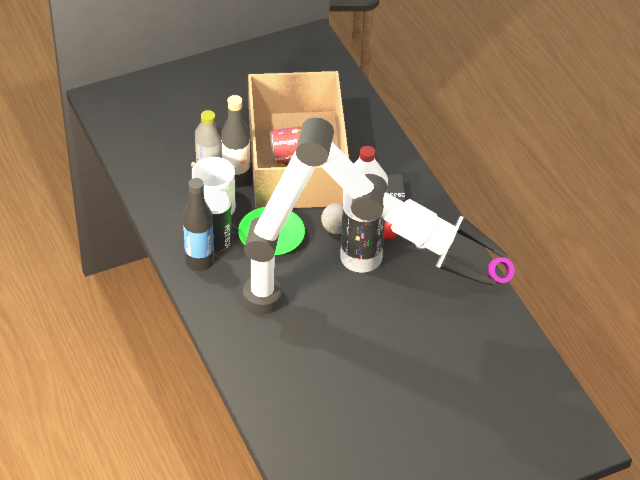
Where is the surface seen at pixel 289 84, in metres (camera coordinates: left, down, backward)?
(0.068, -0.347, -3.740)

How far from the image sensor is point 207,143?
11.730 ft

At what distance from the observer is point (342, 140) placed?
3619mm

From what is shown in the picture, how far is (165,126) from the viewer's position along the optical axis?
3770 mm

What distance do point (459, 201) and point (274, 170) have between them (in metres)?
1.11

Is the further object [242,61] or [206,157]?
[242,61]

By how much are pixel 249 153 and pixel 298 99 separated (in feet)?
0.79

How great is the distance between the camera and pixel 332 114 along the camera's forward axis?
380.4 centimetres

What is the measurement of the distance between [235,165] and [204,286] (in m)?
0.30

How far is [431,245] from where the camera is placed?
3199mm

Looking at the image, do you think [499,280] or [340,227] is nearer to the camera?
[499,280]

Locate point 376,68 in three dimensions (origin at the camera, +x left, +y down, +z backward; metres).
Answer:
(-0.165, -0.500, -4.883)

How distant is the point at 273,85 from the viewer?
3.74 m

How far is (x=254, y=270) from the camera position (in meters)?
3.34

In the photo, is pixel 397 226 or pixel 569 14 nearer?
pixel 397 226

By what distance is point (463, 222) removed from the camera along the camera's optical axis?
3219 millimetres

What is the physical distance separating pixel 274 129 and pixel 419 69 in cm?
121.0

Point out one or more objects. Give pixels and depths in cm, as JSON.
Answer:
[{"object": "ball", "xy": [333, 218], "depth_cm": 351.2}]
